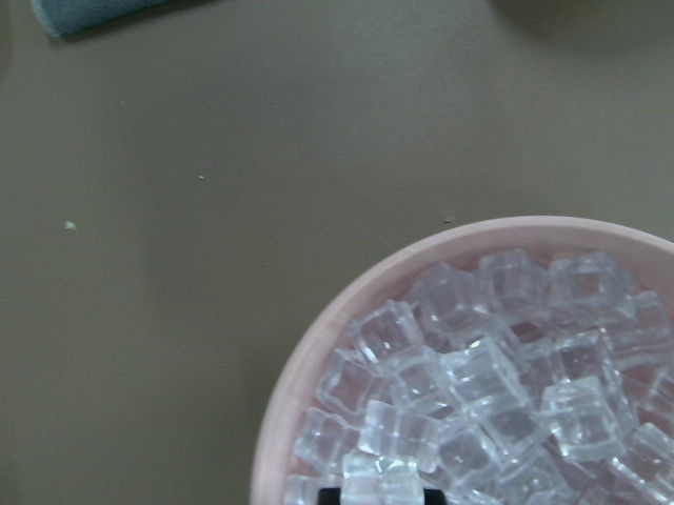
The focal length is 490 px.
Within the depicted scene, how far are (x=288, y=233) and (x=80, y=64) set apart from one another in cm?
16.9

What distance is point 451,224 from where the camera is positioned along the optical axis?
0.882ft

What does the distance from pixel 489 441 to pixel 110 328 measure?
21.4cm

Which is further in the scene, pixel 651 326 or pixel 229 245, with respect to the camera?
pixel 229 245

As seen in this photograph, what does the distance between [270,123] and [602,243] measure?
18.6cm

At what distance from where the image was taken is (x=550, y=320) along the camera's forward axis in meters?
0.206

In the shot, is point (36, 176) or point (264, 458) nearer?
point (264, 458)

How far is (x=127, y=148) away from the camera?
0.957 ft

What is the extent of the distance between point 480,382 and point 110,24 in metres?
0.297

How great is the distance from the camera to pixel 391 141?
27.6 cm

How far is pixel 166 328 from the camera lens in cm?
27.9

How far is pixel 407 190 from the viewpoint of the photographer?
0.894ft

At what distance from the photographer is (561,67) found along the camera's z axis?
10.64 inches

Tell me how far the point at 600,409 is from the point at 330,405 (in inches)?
4.29

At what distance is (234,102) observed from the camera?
0.944 ft

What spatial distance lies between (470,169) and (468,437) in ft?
0.469

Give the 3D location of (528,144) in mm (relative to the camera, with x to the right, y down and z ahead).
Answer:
(105, -59, 268)

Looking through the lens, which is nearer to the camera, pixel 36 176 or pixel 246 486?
pixel 246 486

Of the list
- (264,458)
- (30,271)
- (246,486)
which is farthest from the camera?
(30,271)

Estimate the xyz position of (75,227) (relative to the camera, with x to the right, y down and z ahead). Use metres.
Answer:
(-0.157, -0.014, 0.290)

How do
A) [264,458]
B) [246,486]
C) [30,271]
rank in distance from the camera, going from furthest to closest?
[30,271]
[246,486]
[264,458]

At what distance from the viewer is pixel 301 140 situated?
28.2cm

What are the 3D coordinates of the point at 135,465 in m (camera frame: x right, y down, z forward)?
(-0.114, 0.121, 0.273)
